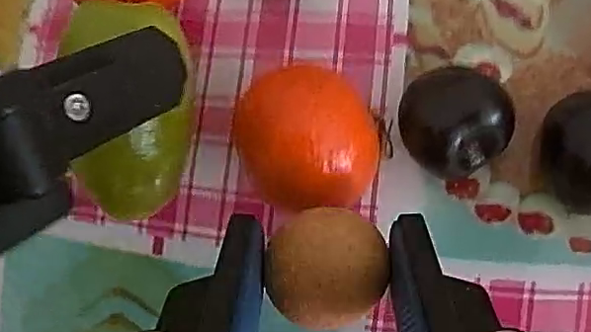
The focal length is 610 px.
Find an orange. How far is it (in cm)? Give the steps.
Location: (302, 127)
Edges: (233, 143), (378, 131)
Apparent size = sqrt((378 - 233)^2 + (143 - 131)^2) = 145 px
True size ≈ 3.4 cm
Depth = focal length * true size / apparent size = 610 * 3.4 / 145 = 14.3 cm
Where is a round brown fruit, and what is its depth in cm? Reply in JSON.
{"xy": [324, 256], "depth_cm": 11.1}
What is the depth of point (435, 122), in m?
0.140
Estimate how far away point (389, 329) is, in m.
0.147
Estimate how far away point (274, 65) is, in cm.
17.5
